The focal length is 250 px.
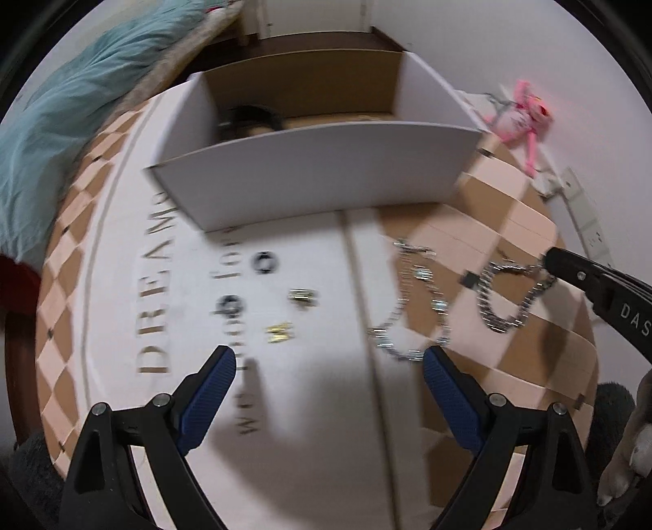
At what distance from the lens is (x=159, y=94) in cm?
24.5

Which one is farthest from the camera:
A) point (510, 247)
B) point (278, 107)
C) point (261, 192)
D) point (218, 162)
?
point (278, 107)

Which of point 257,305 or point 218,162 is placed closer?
point 218,162

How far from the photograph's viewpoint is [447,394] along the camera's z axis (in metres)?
0.083

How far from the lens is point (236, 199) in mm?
130

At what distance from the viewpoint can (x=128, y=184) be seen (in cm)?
17.6

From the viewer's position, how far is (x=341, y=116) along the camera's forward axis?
193 millimetres

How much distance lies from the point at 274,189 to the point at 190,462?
17.2 cm

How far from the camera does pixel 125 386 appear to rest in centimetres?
11.7

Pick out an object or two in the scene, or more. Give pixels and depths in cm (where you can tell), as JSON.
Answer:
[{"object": "grey earring", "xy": [302, 296], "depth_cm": 14.0}, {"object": "thin sparkly chain", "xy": [412, 309]}, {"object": "white box", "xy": [318, 171], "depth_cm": 12.1}, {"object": "gold earring", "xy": [279, 331], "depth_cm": 13.4}]

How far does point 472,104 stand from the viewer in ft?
1.873

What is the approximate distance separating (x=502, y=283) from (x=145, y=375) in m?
0.247

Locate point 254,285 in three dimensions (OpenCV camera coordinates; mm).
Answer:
(-43, 5, 143)

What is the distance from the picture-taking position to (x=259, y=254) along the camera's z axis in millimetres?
149

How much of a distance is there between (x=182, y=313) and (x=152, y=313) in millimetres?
26

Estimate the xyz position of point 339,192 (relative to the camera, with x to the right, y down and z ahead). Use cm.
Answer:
(0.7, -5.0, 14.1)

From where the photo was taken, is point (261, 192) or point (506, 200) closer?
point (261, 192)
